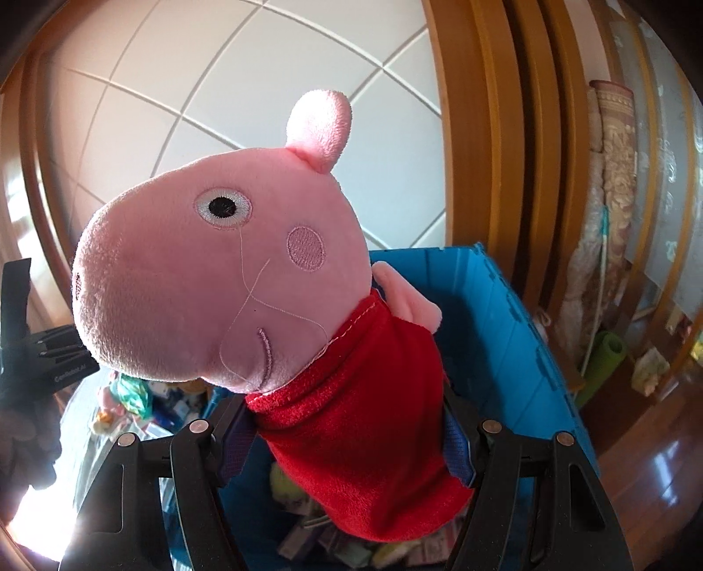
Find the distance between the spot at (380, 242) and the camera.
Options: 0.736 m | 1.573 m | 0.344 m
0.736 m

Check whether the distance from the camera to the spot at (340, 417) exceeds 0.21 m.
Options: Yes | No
No

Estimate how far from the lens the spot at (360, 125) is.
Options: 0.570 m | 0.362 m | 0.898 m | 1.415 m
0.570 m

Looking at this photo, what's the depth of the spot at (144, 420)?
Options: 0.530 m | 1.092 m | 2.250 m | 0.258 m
0.530 m

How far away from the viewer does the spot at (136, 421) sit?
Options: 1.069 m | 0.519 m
0.519 m

